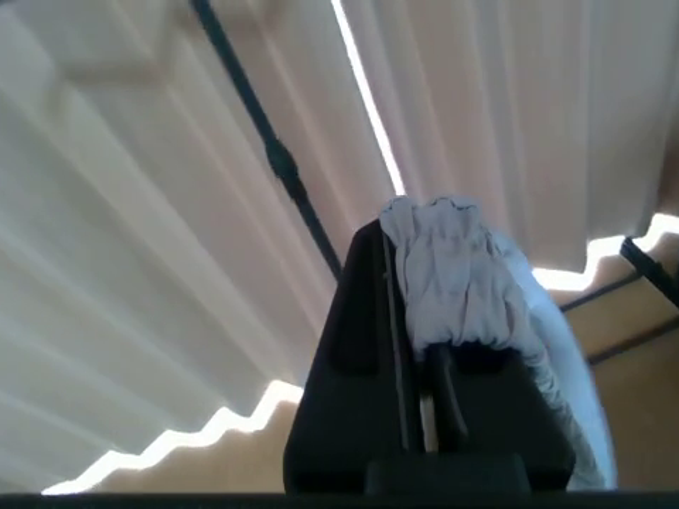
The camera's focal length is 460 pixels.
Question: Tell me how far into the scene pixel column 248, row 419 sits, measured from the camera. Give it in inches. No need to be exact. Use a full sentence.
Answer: Pixel column 248, row 419 is at a depth of 54 in.

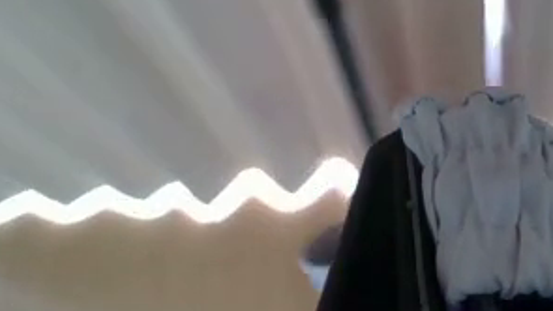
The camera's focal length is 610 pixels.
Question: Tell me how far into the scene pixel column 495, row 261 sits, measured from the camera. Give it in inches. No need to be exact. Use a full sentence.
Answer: Pixel column 495, row 261 is at a depth of 3 in.

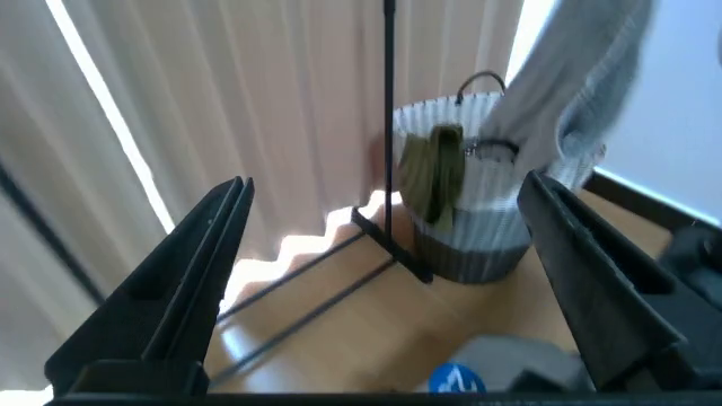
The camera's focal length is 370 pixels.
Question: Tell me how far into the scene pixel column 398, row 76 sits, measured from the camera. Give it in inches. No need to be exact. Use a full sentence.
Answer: Pixel column 398, row 76 is at a depth of 46 in.

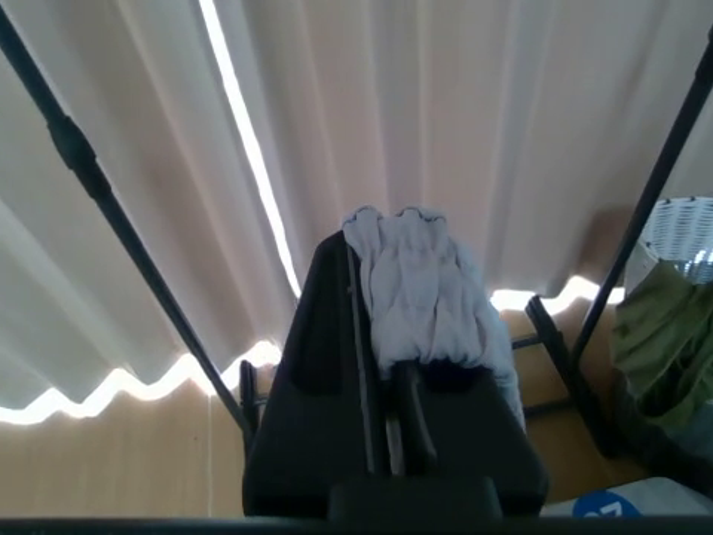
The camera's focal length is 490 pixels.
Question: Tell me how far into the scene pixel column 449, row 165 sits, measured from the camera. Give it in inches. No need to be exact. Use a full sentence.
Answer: Pixel column 449, row 165 is at a depth of 34 in.

